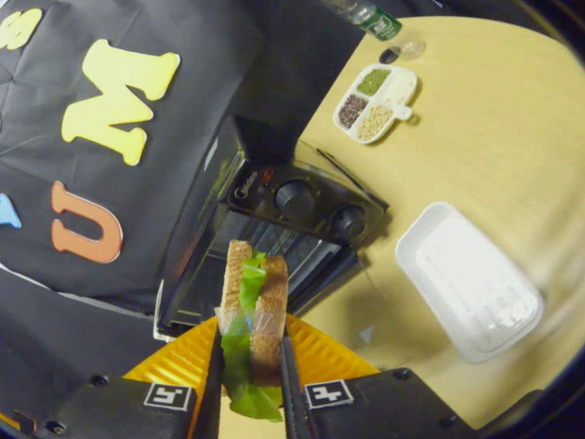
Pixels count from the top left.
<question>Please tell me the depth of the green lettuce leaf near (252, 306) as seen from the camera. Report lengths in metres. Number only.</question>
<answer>0.117</answer>
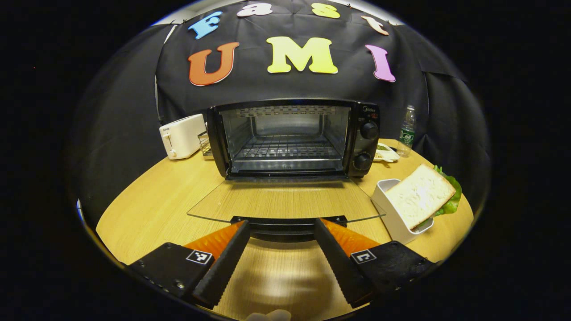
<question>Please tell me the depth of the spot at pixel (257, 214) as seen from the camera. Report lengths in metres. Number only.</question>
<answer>0.235</answer>
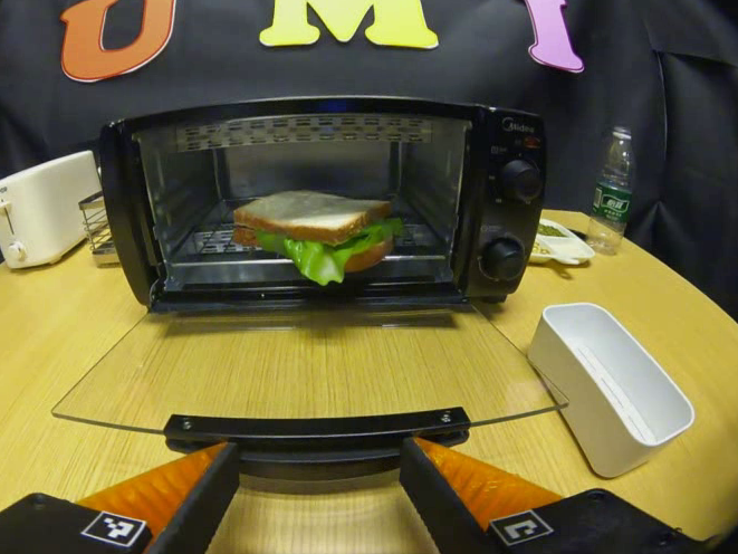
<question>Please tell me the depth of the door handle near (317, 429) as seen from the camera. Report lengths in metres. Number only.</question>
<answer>0.147</answer>
